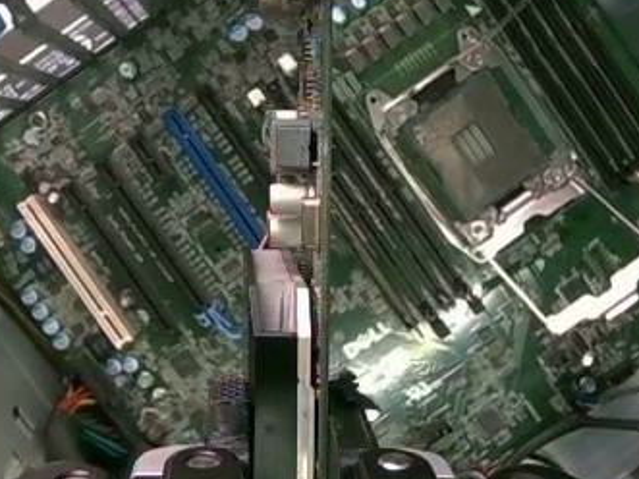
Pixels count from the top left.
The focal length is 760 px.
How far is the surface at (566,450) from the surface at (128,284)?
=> The surface at (566,450) and the surface at (128,284) sit about 245 mm from each other.
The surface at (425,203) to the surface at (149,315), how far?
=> The surface at (425,203) and the surface at (149,315) sit about 149 mm from each other.
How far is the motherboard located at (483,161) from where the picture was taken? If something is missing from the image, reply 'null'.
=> In this image, the depth of the motherboard located at (483,161) is roughly 387 mm.
